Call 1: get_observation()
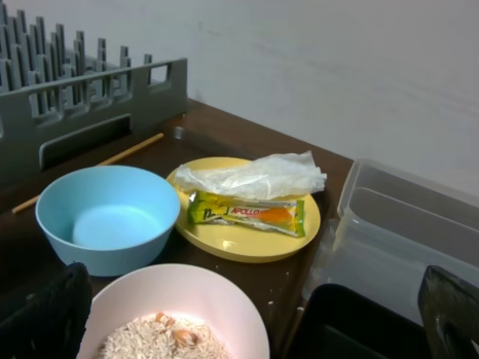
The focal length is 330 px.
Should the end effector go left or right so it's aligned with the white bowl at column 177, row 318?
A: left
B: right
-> A
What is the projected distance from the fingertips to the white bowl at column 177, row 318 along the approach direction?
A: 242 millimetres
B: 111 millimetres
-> B
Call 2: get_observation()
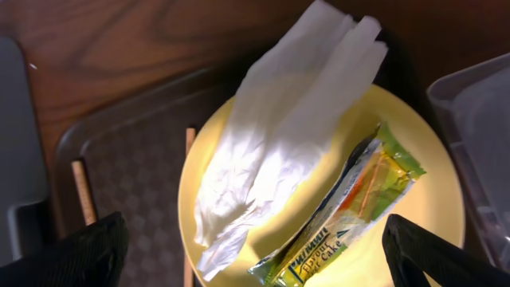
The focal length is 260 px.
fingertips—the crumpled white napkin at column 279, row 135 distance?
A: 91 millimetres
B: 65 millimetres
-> A
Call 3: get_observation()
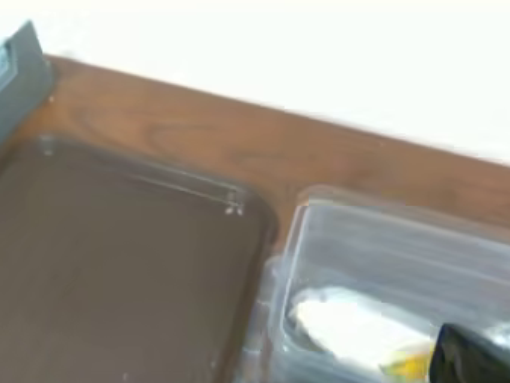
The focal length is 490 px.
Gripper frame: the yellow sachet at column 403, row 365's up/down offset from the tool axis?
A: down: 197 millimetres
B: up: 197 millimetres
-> A
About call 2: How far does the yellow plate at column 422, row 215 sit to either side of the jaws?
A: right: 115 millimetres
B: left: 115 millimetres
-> A
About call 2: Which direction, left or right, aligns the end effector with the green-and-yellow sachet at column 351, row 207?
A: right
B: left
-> A
